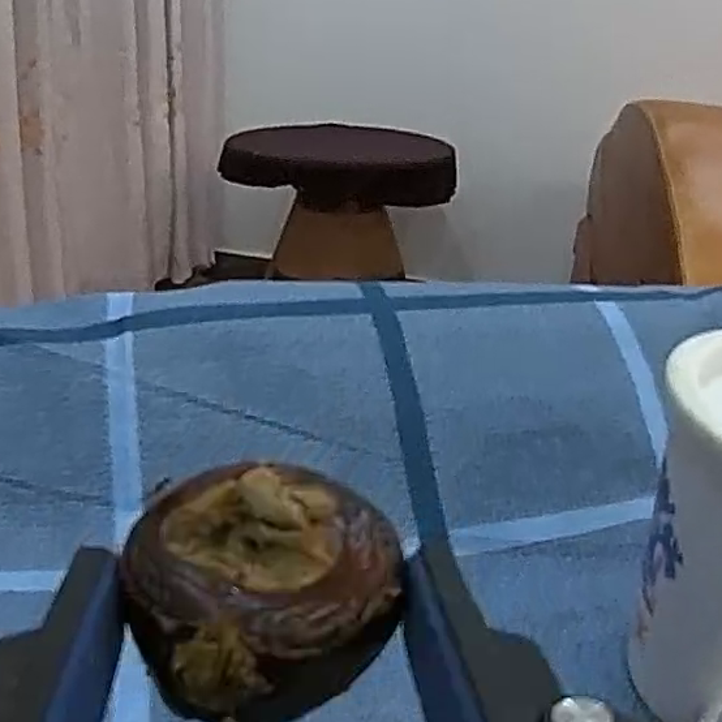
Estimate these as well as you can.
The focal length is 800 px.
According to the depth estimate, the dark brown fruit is 108 mm from the camera.
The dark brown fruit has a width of 41 mm.
